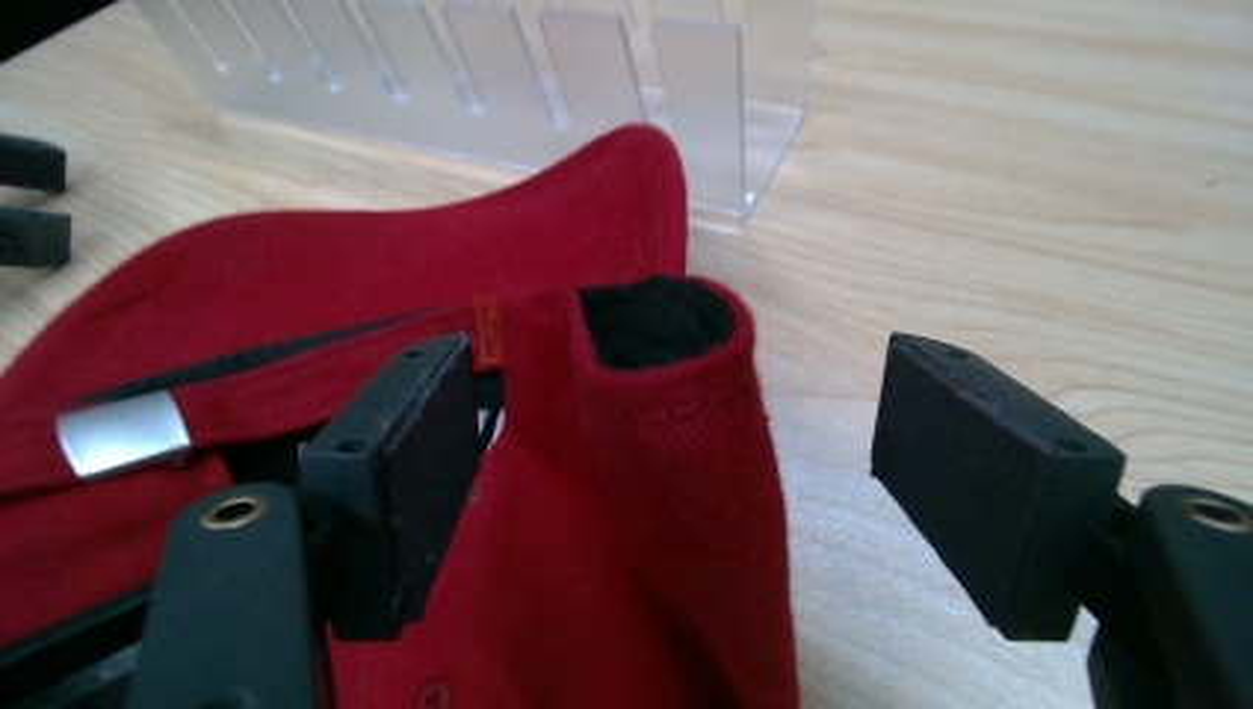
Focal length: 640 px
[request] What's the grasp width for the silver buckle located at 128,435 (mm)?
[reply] 19 millimetres
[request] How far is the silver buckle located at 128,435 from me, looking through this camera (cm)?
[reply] 17.1 centimetres
